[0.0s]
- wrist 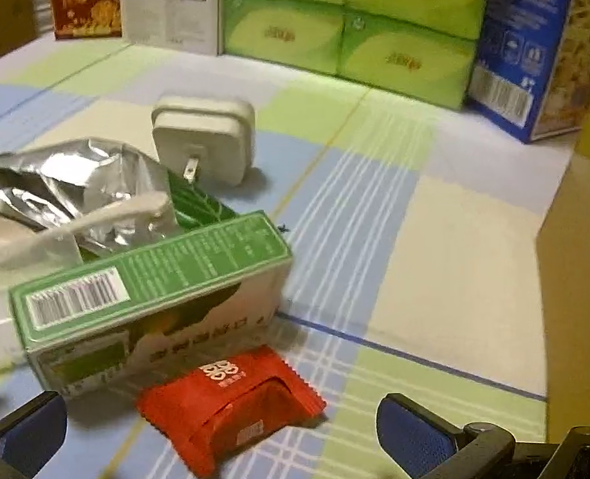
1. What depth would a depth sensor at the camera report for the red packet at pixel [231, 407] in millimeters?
172 millimeters
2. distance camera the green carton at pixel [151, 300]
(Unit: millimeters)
169 millimeters
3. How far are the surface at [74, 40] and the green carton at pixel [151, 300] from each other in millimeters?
505 millimeters
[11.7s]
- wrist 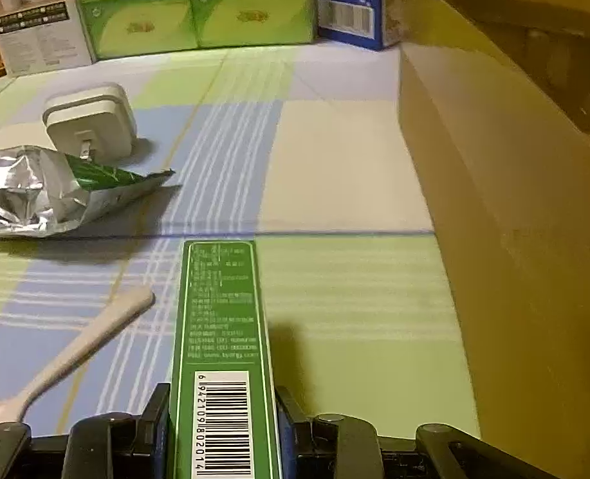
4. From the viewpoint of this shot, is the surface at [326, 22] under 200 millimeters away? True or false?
false
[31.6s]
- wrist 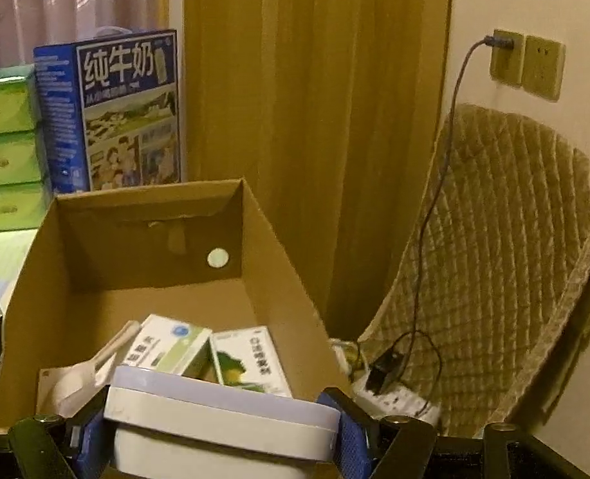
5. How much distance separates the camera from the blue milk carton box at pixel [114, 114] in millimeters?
645 millimeters
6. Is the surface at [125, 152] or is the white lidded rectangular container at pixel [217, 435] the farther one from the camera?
the surface at [125, 152]
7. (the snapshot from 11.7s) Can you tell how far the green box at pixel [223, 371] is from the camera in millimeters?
118 millimeters
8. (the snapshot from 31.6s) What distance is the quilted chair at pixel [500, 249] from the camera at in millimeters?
691 millimeters
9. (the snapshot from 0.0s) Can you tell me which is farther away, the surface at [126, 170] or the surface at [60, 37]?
the surface at [60, 37]
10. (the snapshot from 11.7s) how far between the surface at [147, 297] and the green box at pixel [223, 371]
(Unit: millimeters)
140 millimeters
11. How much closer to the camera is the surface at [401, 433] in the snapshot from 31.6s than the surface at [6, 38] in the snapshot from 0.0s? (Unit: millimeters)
958 millimeters
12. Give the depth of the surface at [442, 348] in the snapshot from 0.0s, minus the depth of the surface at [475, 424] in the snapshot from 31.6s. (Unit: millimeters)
-447 millimeters
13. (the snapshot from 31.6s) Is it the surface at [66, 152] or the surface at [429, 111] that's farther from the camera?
the surface at [429, 111]
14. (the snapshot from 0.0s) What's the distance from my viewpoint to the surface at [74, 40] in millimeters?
528 millimeters
